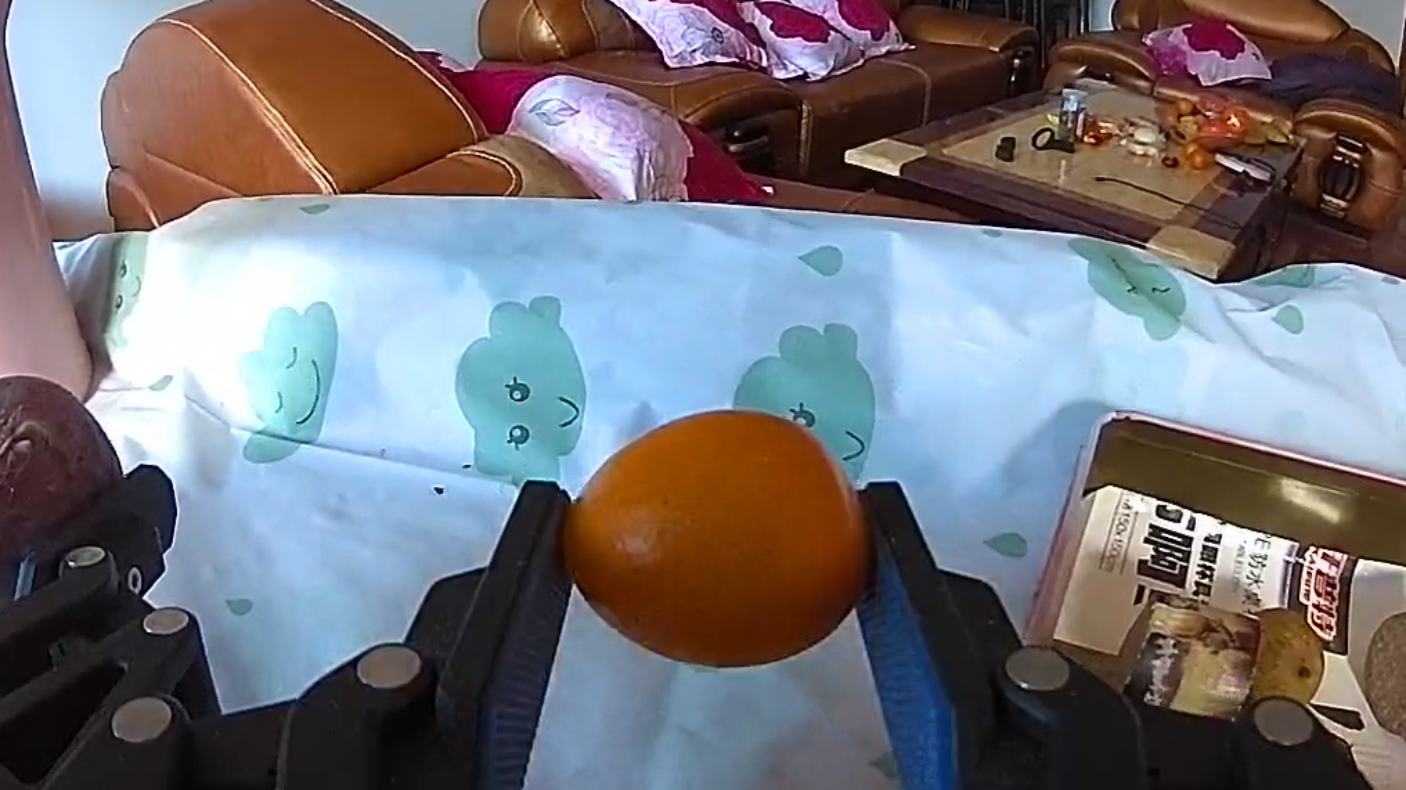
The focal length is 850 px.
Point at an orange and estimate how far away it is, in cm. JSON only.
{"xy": [721, 541], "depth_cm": 9.8}
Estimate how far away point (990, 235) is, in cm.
28.7
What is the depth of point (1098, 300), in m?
0.26
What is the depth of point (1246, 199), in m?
1.50
